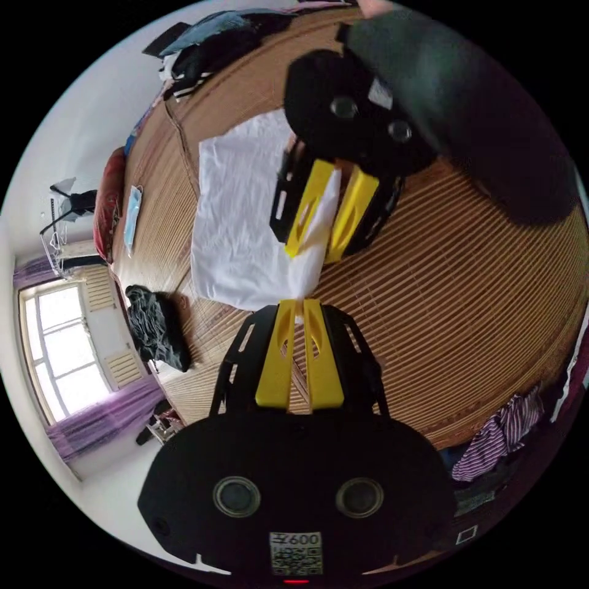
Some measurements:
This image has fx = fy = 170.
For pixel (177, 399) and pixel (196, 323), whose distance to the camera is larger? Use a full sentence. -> In terms of distance to the camera, between pixel (177, 399) and pixel (196, 323) the larger belongs to pixel (177, 399).
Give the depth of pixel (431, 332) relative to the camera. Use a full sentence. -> Pixel (431, 332) appears at a camera distance of 242 mm.
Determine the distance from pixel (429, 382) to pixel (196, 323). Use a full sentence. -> Pixel (429, 382) and pixel (196, 323) sit about 605 mm from each other.
